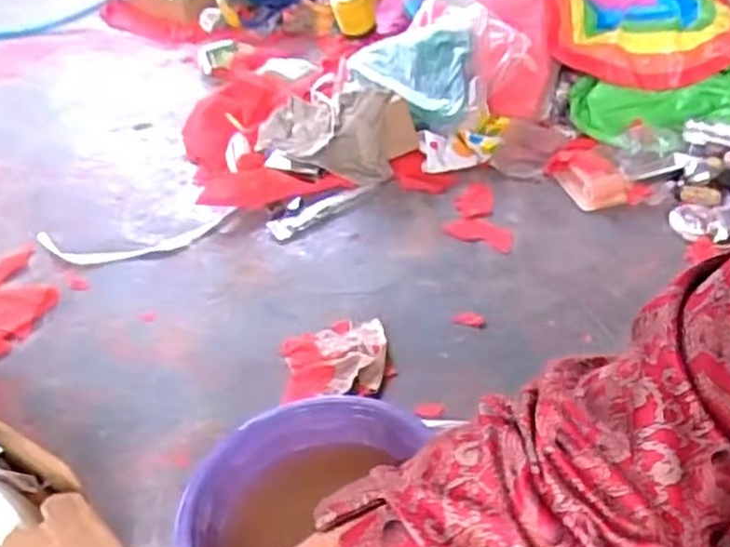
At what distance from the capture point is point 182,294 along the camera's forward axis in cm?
122.4

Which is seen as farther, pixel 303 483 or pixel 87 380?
pixel 87 380

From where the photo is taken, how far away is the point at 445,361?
1057 millimetres

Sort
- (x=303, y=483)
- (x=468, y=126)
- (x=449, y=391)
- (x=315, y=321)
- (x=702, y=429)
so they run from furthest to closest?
(x=468, y=126) → (x=315, y=321) → (x=449, y=391) → (x=303, y=483) → (x=702, y=429)

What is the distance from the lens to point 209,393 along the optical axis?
105.4 cm

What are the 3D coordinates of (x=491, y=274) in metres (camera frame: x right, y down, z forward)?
(0.208, 0.003, 1.200)

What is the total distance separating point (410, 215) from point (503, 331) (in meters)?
0.33

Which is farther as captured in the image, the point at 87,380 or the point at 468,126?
the point at 468,126

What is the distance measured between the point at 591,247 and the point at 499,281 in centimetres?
17.5

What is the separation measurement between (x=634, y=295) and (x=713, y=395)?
96.5cm

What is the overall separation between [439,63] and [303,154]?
0.34 metres

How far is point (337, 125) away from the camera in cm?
140.7

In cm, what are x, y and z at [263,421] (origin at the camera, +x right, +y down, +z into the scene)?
(-11.7, 17.4, 87.0)

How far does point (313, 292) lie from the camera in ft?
3.96

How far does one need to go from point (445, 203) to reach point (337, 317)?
340 millimetres

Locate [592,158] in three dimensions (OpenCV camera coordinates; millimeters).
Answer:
(437, -220, 1392)

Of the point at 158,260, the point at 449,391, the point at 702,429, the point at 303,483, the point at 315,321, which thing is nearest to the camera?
the point at 702,429

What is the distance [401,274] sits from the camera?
1209 millimetres

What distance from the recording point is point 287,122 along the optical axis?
145.5 cm

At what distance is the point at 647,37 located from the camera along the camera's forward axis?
60.72 inches

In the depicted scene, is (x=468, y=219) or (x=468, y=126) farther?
(x=468, y=126)

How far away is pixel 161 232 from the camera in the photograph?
138.6cm

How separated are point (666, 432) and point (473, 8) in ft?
4.84
